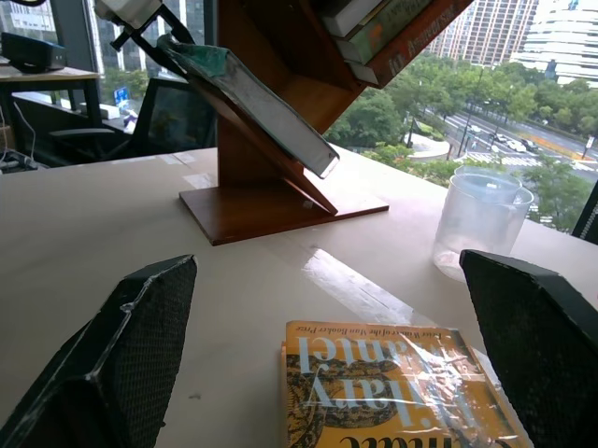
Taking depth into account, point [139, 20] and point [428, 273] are 41.0 cm apart.
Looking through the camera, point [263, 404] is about 23.4 cm away.
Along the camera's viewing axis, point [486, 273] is 9.0 cm out.
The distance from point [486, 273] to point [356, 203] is 43.7 cm.
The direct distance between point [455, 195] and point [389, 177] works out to 29.1 cm.
